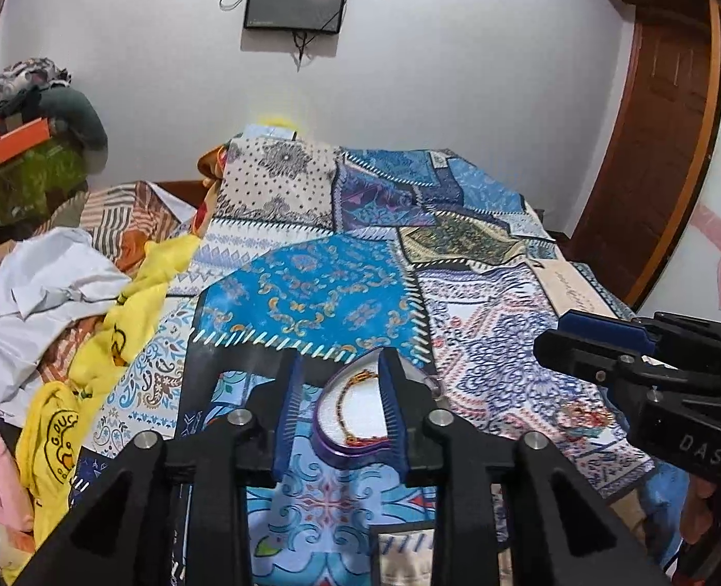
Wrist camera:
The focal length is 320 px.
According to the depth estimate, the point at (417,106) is 133.1 centimeters from the camera.
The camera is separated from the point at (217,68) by 102.0 centimeters.
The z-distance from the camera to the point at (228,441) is 6.8 centimeters.
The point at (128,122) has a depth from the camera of 103.5 centimeters.
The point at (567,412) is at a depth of 21.7 centimeters.
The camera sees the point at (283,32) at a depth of 98.1 centimeters.
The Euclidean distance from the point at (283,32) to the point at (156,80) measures 61.2 centimeters.
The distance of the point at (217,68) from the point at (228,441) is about 149.9 centimeters.
